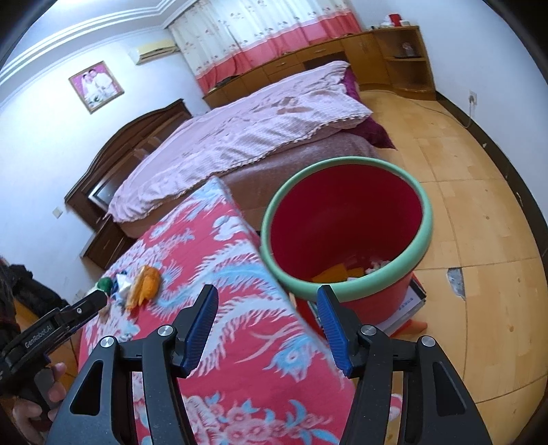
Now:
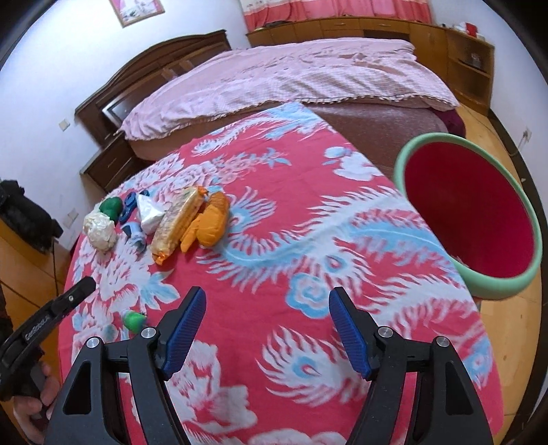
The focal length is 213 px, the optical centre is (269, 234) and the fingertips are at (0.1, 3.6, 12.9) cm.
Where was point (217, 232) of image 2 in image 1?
[151, 290]
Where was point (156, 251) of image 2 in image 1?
[127, 306]
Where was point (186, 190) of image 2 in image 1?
[141, 268]
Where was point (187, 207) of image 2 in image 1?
[140, 279]
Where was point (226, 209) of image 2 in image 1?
[157, 276]
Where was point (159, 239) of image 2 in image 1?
[128, 300]
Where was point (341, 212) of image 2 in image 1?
[210, 265]
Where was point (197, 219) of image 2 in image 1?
[143, 285]
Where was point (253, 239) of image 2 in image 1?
[170, 291]
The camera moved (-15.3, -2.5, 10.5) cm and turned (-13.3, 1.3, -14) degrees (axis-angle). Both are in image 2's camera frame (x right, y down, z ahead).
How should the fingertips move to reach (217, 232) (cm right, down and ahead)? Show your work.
Same point in image 1: (151, 290)
Lens distortion: too large to triangulate
Estimated depth ≈ 18.2 cm
Right of the camera ≈ -4.6 cm
Down from the camera ≈ -0.2 cm
From the fingertips = (right, down, depth) - fingertips = (-4.6, -0.2, 18.2) - (0.1, 3.6, 12.9) = (-4.7, -3.8, 5.3) cm
Between the fingers? no
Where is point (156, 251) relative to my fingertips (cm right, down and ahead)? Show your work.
Same point in image 1: (127, 306)
Lens distortion: too large to triangulate
Estimated depth ≈ 19.6 cm
Right of the camera ≈ -11.7 cm
Down from the camera ≈ 1.7 cm
From the fingertips = (right, down, depth) - fingertips = (-11.7, 1.7, 19.6) - (0.1, 3.6, 12.9) = (-11.8, -1.9, 6.7) cm
Between the fingers? no
